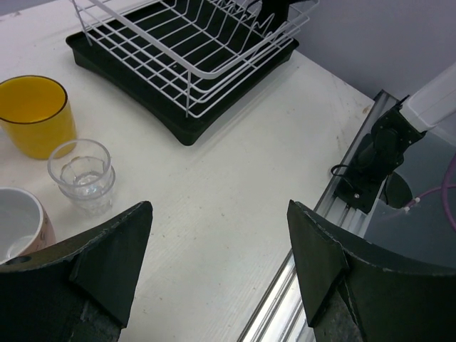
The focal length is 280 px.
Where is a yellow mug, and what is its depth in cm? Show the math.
Location: (51, 122)
Endpoints: (25, 75), (46, 158)
Span in the image = √((46 - 25)² + (158 - 75)²) = 86 px
Actual span ≈ 11.5 cm
Distance from the camera = focal length × actual span / span in the image = 280 × 11.5 / 86 = 37.4 cm
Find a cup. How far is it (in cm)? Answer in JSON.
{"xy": [84, 174], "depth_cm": 35.4}
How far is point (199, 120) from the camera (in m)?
0.470
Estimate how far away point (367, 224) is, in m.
0.485
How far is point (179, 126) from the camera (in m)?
0.455
